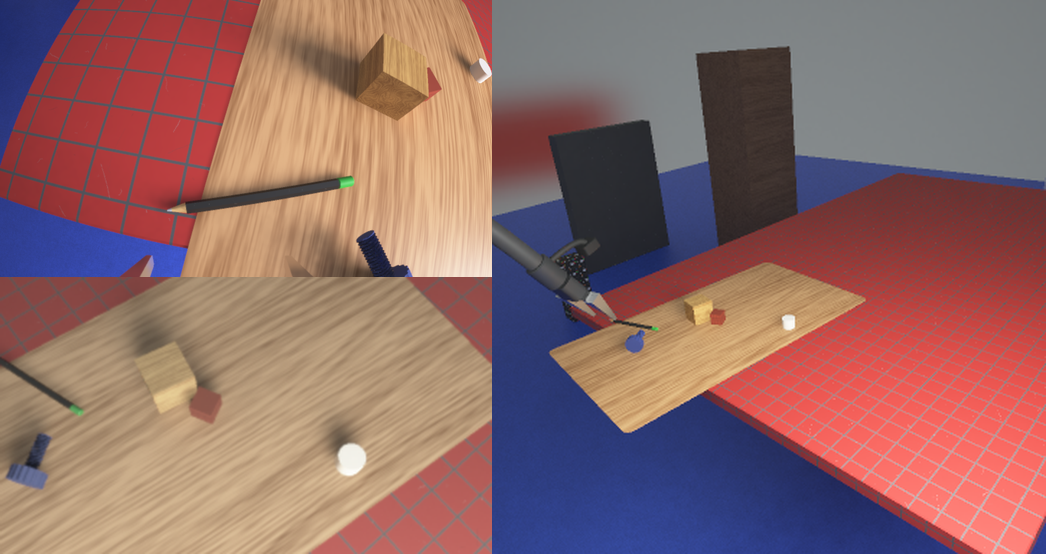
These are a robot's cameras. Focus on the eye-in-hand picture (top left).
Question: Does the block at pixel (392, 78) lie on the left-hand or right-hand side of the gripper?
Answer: I'm going with right.

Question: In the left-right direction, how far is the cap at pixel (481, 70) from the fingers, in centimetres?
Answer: It's 35.7 centimetres to the right.

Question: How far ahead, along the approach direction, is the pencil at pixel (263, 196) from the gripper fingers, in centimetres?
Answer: 5.2 centimetres from the fingertips.

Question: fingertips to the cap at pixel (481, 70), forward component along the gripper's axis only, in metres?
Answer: 0.163 metres along the approach axis.

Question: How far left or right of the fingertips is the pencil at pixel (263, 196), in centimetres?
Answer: Maybe 3.0 centimetres to the right.

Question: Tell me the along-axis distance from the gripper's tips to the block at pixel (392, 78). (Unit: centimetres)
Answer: Approximately 7.6 centimetres.

